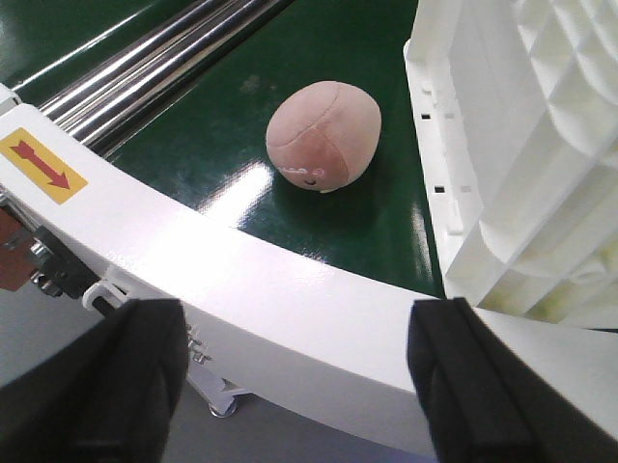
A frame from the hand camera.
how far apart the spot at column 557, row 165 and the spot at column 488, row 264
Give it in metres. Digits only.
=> 0.090
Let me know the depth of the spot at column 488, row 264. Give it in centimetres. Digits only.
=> 27.6
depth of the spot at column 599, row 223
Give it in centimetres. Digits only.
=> 21.1
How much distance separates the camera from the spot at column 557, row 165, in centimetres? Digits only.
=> 20.2
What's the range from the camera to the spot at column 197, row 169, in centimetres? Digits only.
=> 40.6
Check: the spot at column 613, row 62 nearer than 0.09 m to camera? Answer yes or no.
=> no
